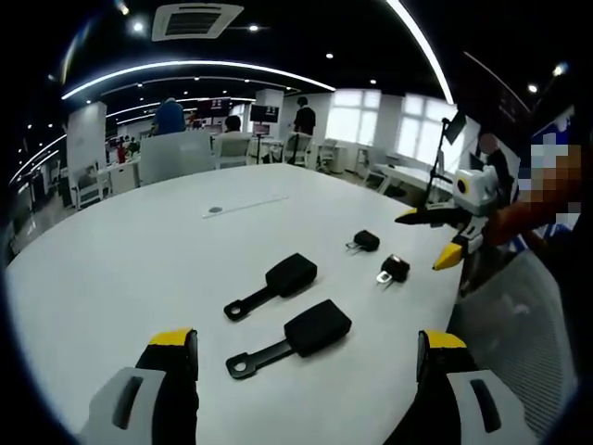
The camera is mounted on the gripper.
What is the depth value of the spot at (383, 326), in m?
0.25
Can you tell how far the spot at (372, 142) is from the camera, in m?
3.75
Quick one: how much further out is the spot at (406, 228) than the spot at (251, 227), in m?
0.09
